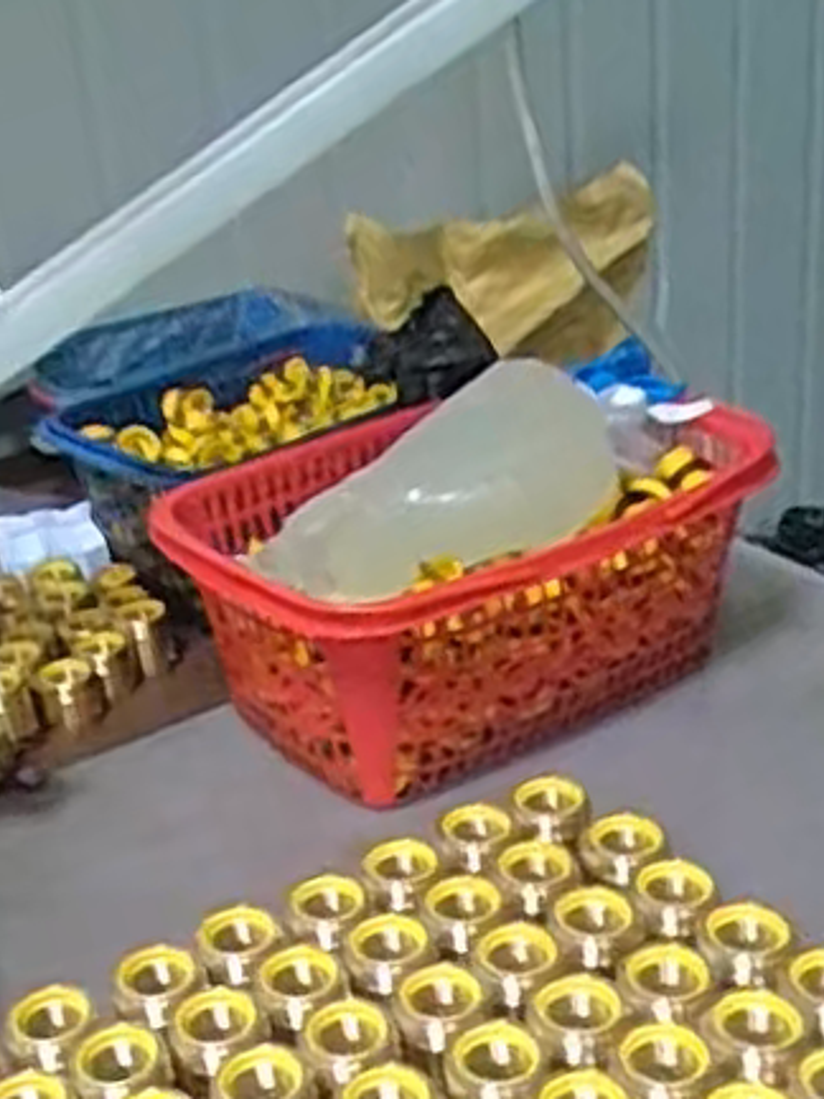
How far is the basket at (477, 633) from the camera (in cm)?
75.3
